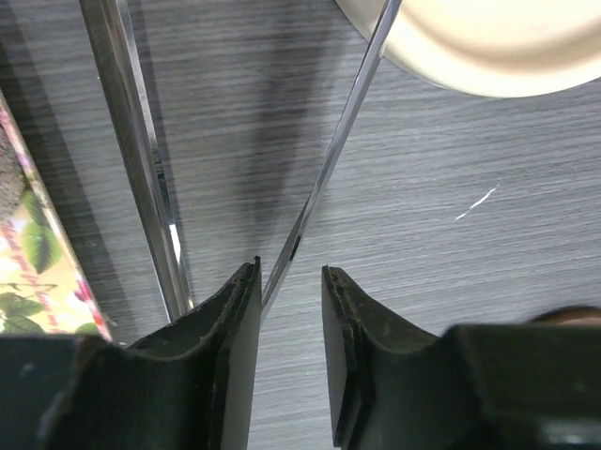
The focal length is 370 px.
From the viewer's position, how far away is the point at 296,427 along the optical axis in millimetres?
248

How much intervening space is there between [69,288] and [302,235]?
108 millimetres

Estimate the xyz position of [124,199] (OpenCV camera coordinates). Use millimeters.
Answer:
(-73, -11, 151)

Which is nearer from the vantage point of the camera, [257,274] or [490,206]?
[257,274]

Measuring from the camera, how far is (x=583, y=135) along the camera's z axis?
162mm

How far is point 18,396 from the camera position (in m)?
0.030

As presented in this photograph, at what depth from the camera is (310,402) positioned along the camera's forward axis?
236 millimetres

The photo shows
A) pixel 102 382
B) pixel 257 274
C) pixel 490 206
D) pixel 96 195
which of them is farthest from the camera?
pixel 490 206

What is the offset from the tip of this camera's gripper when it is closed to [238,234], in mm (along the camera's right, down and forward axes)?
(-25, -15, 17)

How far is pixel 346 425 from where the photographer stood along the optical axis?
3.12 inches

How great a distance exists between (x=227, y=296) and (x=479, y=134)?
12.5 centimetres

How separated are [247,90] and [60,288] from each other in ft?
0.400

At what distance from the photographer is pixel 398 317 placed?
89 millimetres

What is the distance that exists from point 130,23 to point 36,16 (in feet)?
0.094

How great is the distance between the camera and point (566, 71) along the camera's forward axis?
0.440ft

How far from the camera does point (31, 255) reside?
0.155 meters

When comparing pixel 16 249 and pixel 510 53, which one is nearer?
pixel 510 53

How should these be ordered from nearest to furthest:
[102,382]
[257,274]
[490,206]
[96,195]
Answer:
[102,382] → [257,274] → [96,195] → [490,206]

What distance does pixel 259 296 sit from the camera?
126 mm

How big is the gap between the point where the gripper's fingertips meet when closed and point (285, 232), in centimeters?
2.5

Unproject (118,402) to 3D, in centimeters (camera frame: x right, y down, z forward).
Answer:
(-1.7, 1.6, 3.3)

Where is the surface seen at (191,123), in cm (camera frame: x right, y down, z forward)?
(-4.2, -3.9, 13.9)

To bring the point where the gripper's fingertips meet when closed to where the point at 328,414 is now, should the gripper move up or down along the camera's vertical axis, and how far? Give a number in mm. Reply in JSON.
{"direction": "down", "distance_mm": 107}

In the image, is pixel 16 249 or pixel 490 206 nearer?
pixel 16 249

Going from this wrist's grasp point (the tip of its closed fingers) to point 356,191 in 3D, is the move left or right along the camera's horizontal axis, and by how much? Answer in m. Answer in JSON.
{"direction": "right", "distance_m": 0.028}

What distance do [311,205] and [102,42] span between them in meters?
0.097

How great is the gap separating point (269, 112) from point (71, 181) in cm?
8.3
